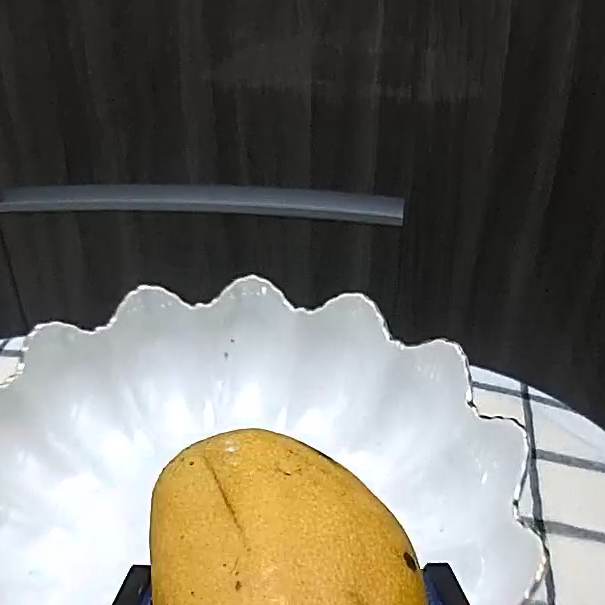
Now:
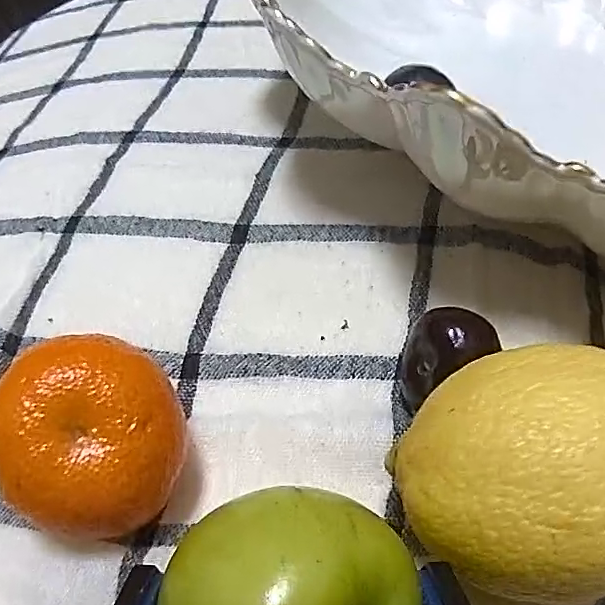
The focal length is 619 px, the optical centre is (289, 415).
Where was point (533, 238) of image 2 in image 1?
out of view
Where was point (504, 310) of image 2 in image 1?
out of view
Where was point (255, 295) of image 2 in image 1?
out of view
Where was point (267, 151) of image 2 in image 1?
out of view
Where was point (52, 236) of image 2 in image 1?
out of view
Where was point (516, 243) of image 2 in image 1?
out of view
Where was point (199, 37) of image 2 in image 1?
out of view
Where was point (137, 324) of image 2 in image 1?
out of view
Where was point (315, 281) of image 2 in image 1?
out of view
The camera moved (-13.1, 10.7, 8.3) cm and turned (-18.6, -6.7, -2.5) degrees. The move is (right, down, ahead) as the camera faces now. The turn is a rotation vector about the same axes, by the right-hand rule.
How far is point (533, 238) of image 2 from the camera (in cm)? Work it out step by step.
Match in image 1: out of view, so can't triangulate
Estimated depth ≈ 18.9 cm
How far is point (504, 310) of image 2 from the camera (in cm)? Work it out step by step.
Match in image 1: out of view, so can't triangulate
Estimated depth ≈ 17.5 cm
